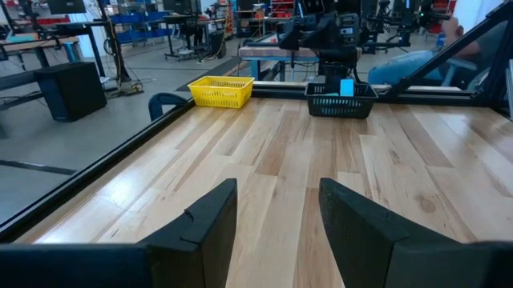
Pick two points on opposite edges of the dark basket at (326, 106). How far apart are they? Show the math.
Real span ≈ 13.9 cm
Edges: (308, 100), (374, 100)
Apparent span = 374 − 308 = 66 px
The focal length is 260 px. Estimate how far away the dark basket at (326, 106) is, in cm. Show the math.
Depth = focal length × real span ÷ apparent span = 260 × 13.9 ÷ 66 = 54.8 cm
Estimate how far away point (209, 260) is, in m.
0.064
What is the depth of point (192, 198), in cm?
34.9
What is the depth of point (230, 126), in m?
0.560
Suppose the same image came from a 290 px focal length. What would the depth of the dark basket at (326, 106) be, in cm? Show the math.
Depth = focal length × real span ÷ apparent span = 290 × 13.9 ÷ 66 = 61.1 cm
